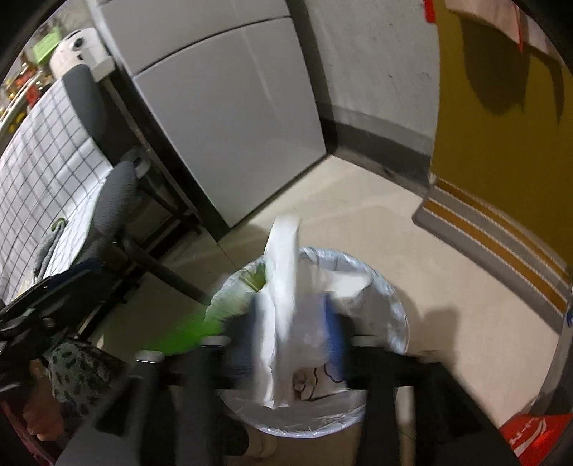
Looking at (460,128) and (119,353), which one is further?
(119,353)

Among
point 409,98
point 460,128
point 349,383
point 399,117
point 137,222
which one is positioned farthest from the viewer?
point 137,222

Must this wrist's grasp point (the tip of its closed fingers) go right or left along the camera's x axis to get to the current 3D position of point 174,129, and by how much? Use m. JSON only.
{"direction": "left", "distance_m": 0.298}

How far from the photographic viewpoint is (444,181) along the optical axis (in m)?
0.59

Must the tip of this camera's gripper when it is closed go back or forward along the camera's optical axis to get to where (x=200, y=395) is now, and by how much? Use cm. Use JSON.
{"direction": "back", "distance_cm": 8.4}

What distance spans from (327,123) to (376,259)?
2.102ft

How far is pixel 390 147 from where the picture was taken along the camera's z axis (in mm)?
705

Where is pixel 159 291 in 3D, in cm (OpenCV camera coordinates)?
(-49.1, 18.4, 72.0)

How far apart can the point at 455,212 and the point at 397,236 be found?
0.22m

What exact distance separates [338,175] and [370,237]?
32.1 cm

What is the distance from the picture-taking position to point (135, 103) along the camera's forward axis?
0.45 meters

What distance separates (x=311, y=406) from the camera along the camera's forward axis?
0.891 ft

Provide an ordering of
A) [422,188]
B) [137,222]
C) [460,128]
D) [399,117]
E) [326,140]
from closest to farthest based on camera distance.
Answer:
1. [460,128]
2. [399,117]
3. [422,188]
4. [137,222]
5. [326,140]

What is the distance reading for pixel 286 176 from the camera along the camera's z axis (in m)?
0.82

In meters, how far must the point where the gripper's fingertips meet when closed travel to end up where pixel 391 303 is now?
0.18

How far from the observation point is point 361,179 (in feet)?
2.53

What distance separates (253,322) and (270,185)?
2.447ft

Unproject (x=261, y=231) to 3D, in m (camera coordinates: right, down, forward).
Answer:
(-0.096, -0.040, 0.760)

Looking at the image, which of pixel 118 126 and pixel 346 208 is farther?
pixel 346 208

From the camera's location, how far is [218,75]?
44.6cm

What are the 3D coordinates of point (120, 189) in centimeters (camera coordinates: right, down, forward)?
(-21.9, -6.8, 21.8)

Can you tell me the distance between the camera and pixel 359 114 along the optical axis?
707mm

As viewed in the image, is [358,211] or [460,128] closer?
[460,128]

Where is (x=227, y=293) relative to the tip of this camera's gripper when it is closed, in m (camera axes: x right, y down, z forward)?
(-0.092, 0.037, 0.181)

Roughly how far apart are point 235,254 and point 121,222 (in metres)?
0.53

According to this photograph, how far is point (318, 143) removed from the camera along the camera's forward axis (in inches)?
33.28

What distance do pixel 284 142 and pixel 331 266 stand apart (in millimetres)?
568
